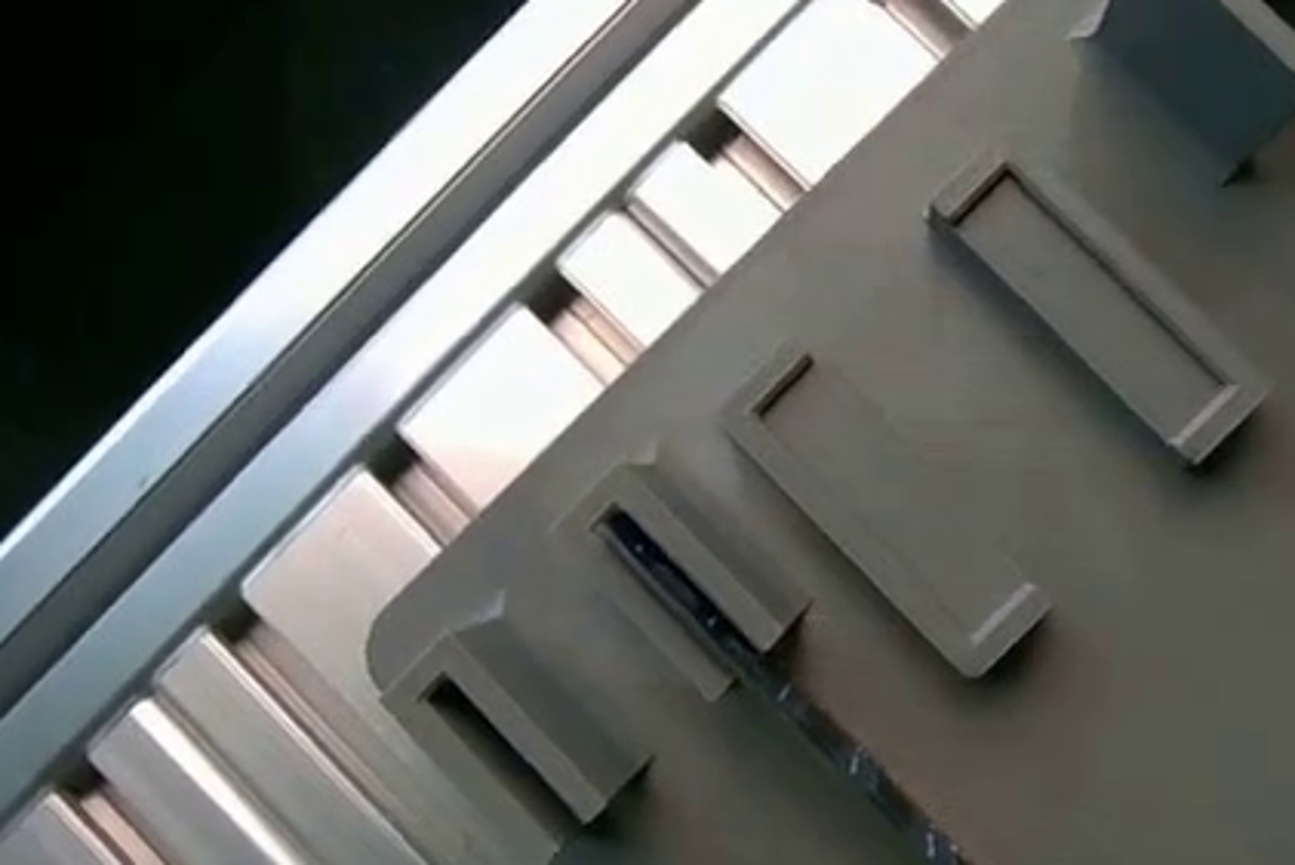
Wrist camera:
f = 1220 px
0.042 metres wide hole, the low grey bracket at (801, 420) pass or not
yes

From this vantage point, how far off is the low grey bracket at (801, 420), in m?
0.19 metres

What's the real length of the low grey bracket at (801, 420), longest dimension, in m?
0.06 metres

